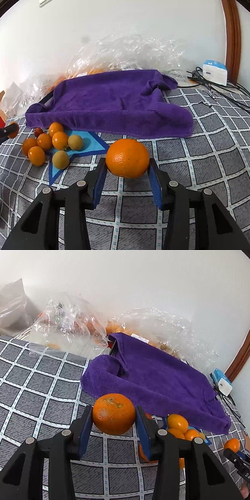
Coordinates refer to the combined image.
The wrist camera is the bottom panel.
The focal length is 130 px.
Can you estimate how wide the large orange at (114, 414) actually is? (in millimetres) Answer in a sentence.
Side to side, the width of the large orange at (114, 414) is about 38mm.
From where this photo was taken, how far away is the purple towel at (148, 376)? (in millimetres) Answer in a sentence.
Along the camera's viewing axis, the purple towel at (148, 376) is 270mm out.
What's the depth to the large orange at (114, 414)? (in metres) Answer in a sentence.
Along the camera's viewing axis, the large orange at (114, 414) is 0.100m out.
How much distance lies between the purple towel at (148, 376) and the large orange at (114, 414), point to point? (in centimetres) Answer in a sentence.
The segment joining the purple towel at (148, 376) and the large orange at (114, 414) has a length of 18.9cm.
